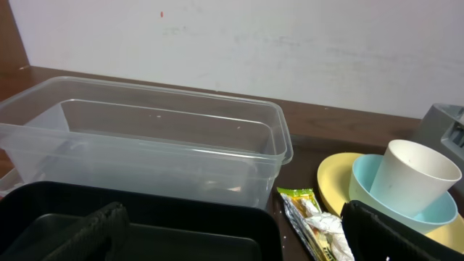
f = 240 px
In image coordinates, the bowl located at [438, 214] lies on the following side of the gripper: right.
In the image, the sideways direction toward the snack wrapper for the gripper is right.
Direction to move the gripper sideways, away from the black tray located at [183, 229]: right.
